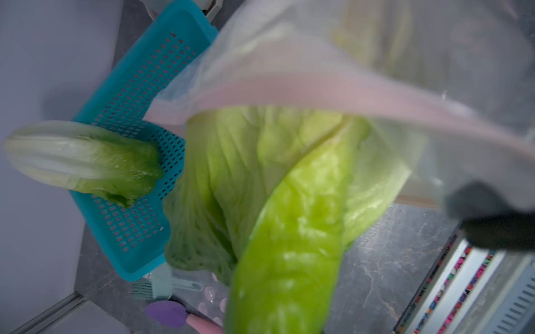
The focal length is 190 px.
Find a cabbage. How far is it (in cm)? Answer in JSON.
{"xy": [73, 156], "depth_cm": 27.4}
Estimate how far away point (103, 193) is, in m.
0.33
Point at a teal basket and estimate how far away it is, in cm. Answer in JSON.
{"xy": [131, 232], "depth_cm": 35.9}
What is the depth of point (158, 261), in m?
0.30
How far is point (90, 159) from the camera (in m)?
0.28
